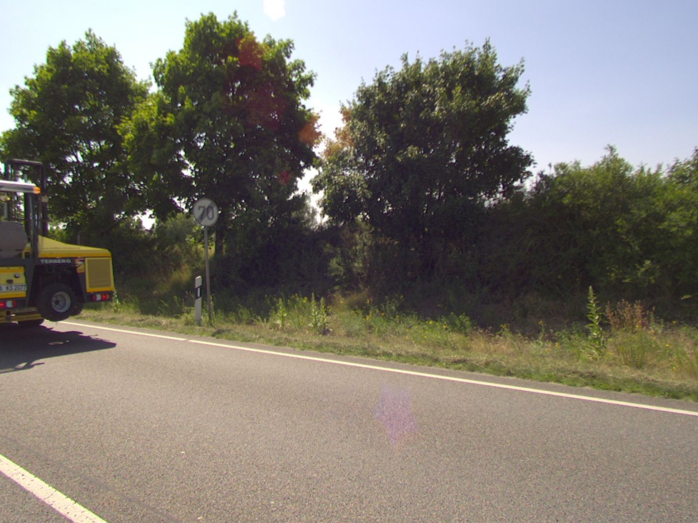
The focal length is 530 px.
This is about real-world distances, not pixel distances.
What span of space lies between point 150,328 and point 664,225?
32.9 ft

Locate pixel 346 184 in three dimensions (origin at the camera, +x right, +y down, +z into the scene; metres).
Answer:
(-0.09, -1.91, 13.52)

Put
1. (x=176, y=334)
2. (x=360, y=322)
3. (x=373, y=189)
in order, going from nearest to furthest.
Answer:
1. (x=176, y=334)
2. (x=360, y=322)
3. (x=373, y=189)

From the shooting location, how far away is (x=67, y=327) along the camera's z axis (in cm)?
814

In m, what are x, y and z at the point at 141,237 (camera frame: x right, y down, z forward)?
(-10.15, -1.16, 24.85)

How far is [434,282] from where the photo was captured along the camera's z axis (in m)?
13.4

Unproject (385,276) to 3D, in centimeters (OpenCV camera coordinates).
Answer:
(89, 37, 1352)

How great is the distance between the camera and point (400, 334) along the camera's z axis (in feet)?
31.7

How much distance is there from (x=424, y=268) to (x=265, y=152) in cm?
654

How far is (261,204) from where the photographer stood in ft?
51.2

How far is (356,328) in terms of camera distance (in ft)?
34.4

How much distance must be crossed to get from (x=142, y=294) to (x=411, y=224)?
734cm

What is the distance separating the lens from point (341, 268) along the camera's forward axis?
14.1m

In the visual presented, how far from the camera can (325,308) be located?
1307cm

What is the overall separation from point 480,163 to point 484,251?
2397 millimetres

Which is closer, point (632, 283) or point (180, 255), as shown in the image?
point (632, 283)

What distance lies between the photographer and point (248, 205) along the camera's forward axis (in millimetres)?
17230

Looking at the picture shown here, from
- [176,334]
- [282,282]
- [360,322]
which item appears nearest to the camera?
[176,334]

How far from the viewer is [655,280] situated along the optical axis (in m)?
10.1

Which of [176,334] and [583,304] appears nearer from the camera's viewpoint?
[176,334]

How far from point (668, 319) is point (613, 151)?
3.50m

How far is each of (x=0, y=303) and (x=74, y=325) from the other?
3.69 ft
